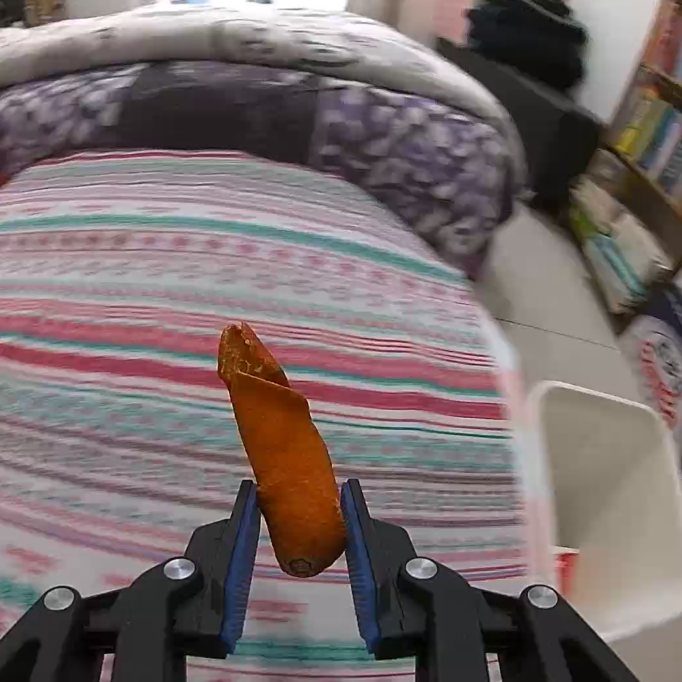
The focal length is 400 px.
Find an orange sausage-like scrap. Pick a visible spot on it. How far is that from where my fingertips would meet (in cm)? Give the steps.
Where the fingertips would meet: at (299, 499), depth ~ 13.1 cm
Orange sausage-like scrap: at (284, 447), depth ~ 11.8 cm
Forward = object depth - fingertip depth = 11.8 - 13.1 = -1.3 cm
Right of the fingertips ~ -0.4 cm
Down from the fingertips ~ -1.9 cm
Distance = sqrt(forward**2 + right**2 + down**2) = sqrt((-1.3)**2 + (-0.4)**2 + (-1.9)**2) = 2.3 cm
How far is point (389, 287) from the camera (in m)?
0.330
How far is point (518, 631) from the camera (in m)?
0.060
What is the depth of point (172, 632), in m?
0.060
